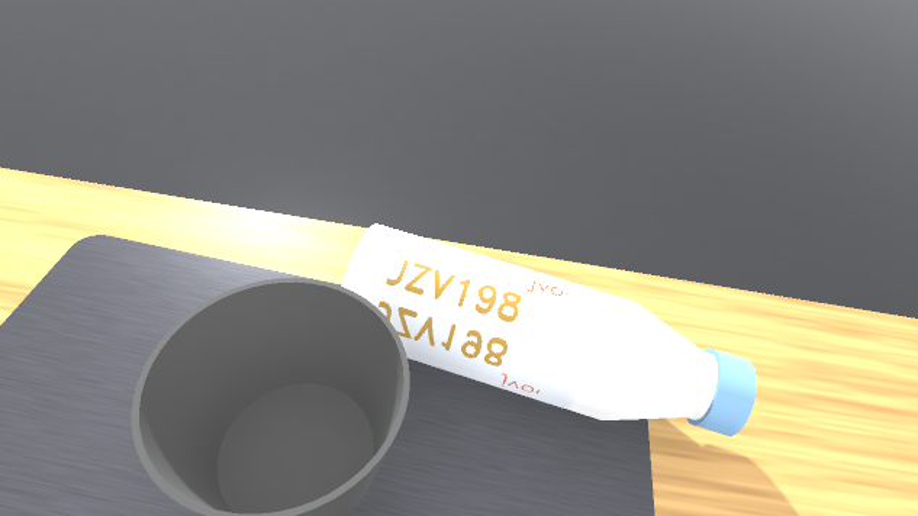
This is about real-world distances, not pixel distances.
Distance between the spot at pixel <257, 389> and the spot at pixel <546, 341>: 10.7 centimetres
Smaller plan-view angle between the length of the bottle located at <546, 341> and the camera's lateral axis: 16 degrees
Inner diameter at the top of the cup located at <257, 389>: 6.9 centimetres
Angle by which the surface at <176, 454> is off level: 81 degrees
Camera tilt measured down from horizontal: 49 degrees
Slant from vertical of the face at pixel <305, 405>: 90 degrees
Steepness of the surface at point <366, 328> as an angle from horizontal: 81 degrees
